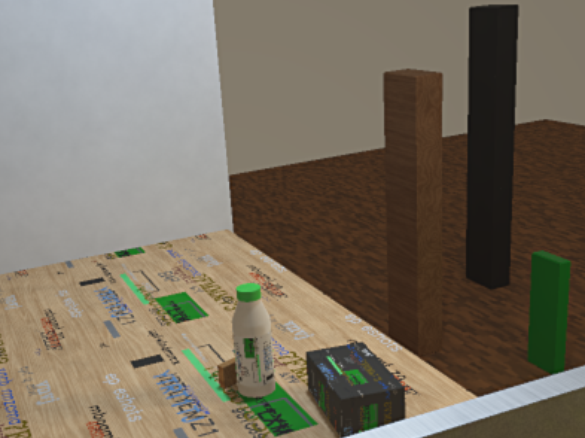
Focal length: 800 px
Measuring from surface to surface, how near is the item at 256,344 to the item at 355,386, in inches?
1.6 in
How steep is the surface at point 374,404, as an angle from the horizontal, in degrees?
90 deg
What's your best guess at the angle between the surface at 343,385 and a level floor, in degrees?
1 deg
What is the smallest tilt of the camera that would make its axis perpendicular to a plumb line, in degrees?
17 deg
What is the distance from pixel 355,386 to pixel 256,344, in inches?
5.5 in
